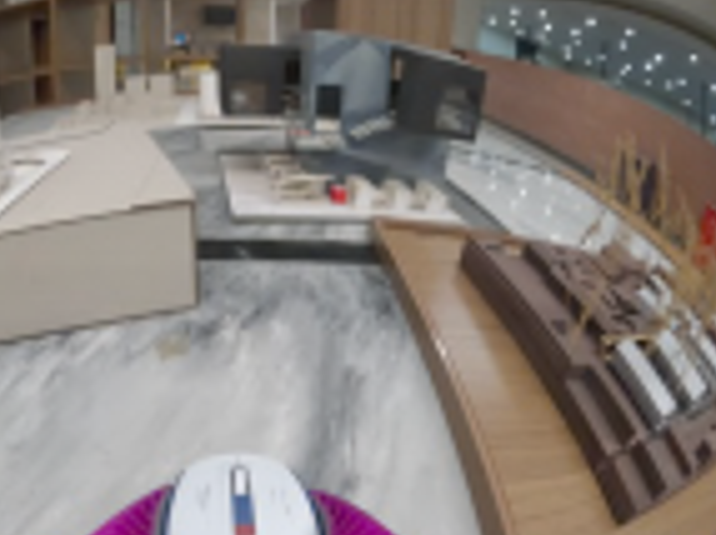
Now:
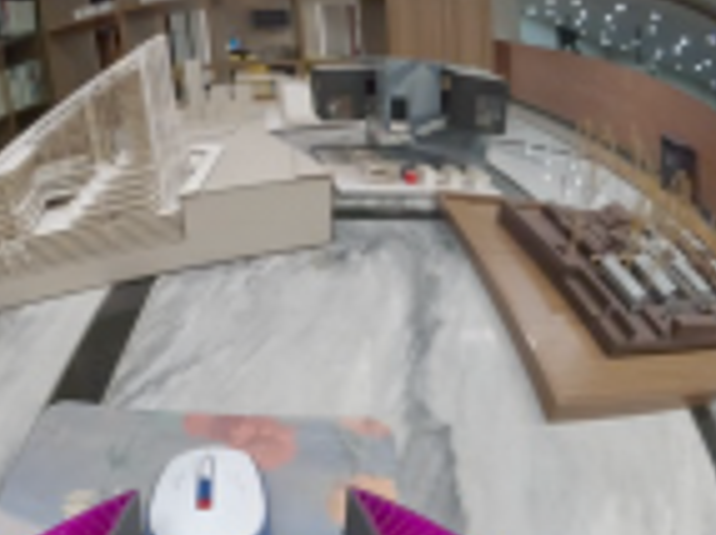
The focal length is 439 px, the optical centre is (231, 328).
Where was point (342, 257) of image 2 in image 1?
[209, 333]
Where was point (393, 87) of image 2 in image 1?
[322, 71]
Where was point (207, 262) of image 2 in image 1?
[8, 337]
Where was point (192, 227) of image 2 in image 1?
out of view
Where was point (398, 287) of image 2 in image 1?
[289, 399]
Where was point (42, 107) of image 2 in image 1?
out of view
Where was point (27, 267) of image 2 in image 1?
out of view
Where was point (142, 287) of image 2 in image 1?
out of view
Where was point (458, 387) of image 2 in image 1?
out of view
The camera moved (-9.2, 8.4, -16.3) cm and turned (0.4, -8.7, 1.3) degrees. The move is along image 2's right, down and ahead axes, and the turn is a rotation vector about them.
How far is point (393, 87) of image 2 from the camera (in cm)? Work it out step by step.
In image 1: (322, 71)
Lens distortion: too large to triangulate
Depth ≈ 57.5 cm
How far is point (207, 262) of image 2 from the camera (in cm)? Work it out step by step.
In image 1: (8, 337)
Lens distortion: too large to triangulate
Depth ≈ 47.7 cm
